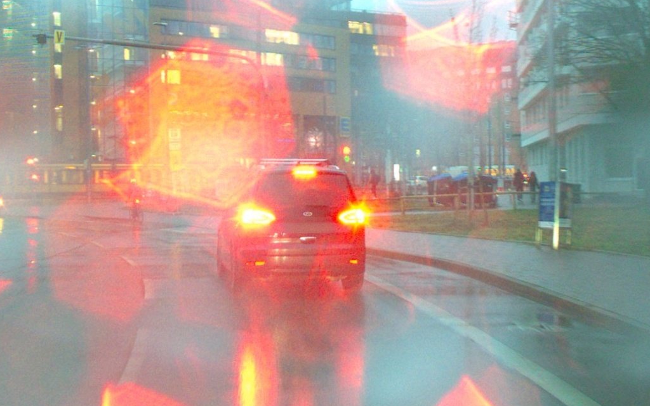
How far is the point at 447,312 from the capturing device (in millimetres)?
12594

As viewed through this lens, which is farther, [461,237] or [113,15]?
[113,15]

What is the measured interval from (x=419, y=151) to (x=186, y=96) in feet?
115

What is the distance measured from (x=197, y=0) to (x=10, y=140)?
25556mm

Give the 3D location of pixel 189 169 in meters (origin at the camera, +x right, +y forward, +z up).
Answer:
(-6.22, 47.61, 1.51)

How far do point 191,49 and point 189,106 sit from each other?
99.8 inches

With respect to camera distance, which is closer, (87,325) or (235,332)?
(87,325)

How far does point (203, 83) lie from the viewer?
47408mm

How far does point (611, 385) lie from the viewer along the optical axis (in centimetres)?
803

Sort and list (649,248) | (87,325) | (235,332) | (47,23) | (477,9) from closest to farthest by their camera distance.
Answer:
(87,325) → (235,332) → (649,248) → (477,9) → (47,23)

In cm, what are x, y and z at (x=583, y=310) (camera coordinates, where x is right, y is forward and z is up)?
(311, 1223, -124)

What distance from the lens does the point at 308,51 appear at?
43.6 feet

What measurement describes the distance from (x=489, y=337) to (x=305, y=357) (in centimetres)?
340

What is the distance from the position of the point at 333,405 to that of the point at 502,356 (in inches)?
169

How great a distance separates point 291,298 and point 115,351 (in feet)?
13.1

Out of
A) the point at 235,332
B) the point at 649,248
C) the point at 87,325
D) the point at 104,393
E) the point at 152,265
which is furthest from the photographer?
the point at 152,265

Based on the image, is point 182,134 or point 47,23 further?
point 182,134

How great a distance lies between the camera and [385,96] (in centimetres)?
1346

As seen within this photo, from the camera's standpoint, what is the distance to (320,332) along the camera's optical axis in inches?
522

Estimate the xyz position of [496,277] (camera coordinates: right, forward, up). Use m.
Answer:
(2.70, 16.11, -1.12)

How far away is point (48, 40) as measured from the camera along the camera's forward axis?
3098cm

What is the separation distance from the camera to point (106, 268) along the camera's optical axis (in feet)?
154

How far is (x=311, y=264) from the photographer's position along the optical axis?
1329 cm
